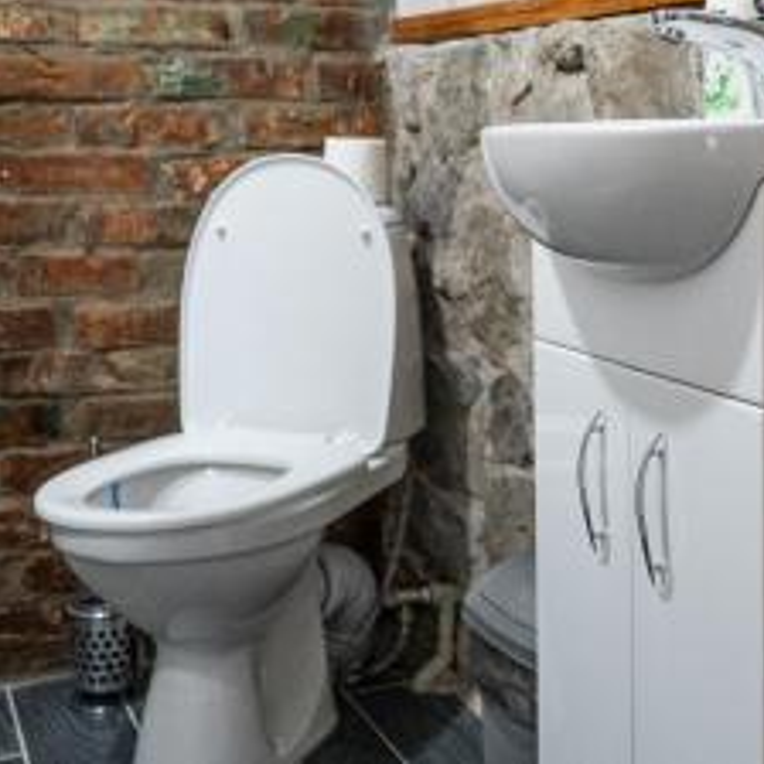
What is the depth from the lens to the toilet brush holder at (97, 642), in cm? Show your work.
Edges: (93, 596), (102, 701)
Physical size parallel to the image plane ≈ 18.1 cm
Apparent size = √((102 - 93)² + (701 - 596)²) = 105 px
Focal length ≈ 1420 px
Distance = focal length × physical size / apparent size = 1420 × 18.1 / 105 = 244.8 cm
